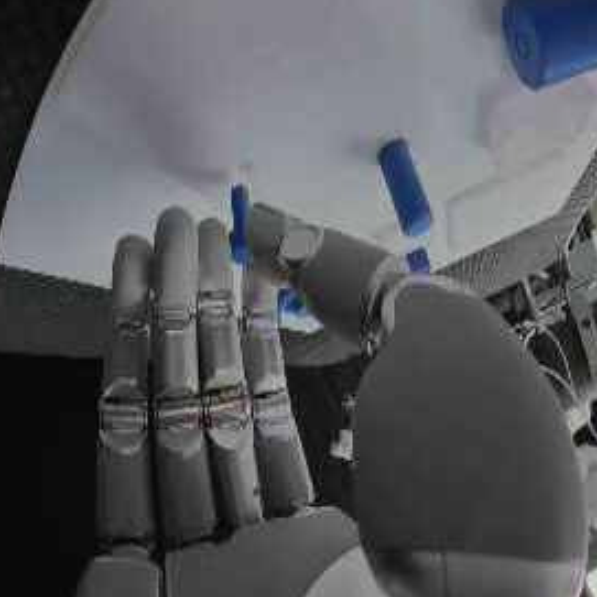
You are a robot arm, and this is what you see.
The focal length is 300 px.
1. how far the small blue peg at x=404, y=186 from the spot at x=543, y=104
0.118 m
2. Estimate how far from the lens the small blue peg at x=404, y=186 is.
0.130 m
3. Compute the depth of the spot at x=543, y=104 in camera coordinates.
0.134 m
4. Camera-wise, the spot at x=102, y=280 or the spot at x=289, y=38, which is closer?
the spot at x=289, y=38
